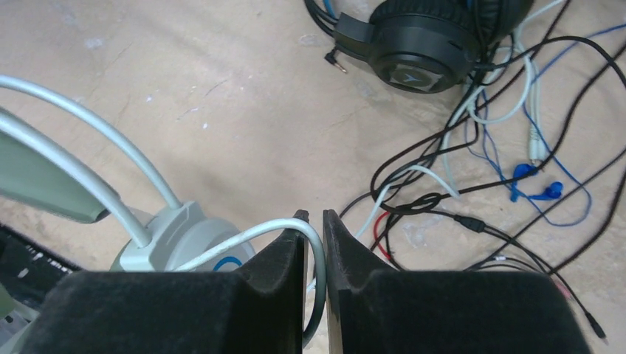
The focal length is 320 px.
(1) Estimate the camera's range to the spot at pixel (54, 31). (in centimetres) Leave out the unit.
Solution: 35.9
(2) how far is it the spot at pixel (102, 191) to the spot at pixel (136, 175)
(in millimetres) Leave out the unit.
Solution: 270
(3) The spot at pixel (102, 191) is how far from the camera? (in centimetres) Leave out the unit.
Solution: 13.5
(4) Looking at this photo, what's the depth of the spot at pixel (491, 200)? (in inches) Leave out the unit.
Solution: 14.3
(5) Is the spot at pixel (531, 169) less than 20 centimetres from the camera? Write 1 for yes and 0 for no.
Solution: 0
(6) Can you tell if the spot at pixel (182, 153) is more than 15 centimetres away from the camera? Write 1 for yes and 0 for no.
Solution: 1
